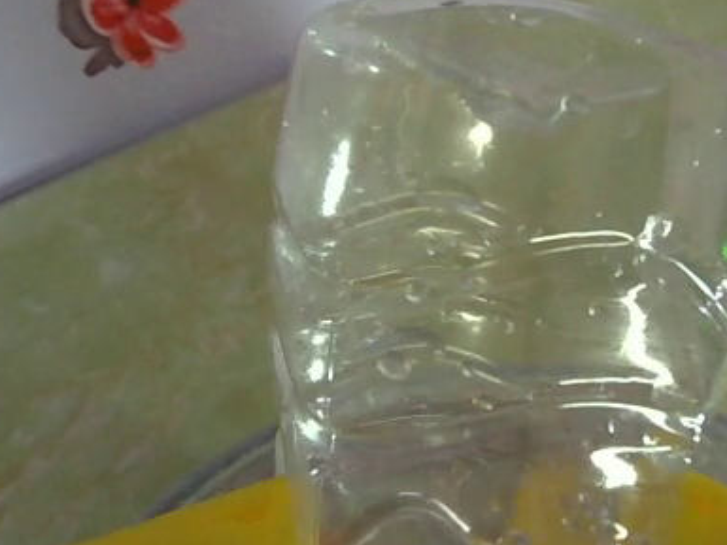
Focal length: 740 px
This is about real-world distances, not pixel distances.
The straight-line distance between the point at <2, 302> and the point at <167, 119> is 7.0 inches.
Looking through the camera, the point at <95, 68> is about 20.6 inches away.
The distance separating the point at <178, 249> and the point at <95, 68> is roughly 5.3 inches.
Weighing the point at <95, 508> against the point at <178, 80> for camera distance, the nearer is the point at <95, 508>.
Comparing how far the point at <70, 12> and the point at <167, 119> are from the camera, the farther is the point at <167, 119>.
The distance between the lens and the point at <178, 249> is 21.2 inches.
